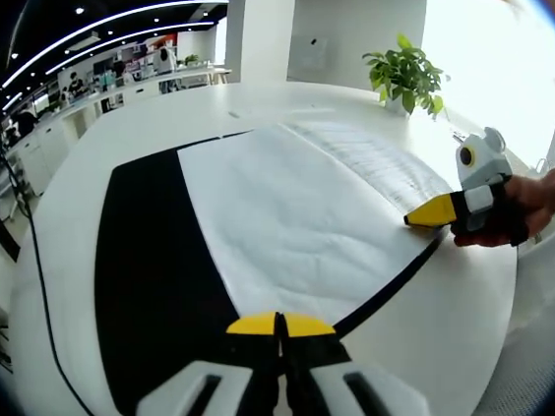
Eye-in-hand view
Need depth of the surface at column 143, row 157 from the camera. Report lengths in cm. Number only.
26.8
Which is the closer of the two, the surface at column 239, row 70 or the surface at column 174, row 68?
surface at column 239, row 70
The surface at column 428, row 135 and the surface at column 280, row 308: distance? Report lengths in cm. Number only.
74.6
Looking at this photo, what's the depth of the surface at column 428, row 135? Report lengths in cm. Number only.
54.8
Can you see whether the surface at column 280, row 308 or the surface at column 116, row 171 is farther from the camera?
surface at column 116, row 171
Camera-to-surface at column 133, row 136 range? Report lengths in cm. Number only.
34.4
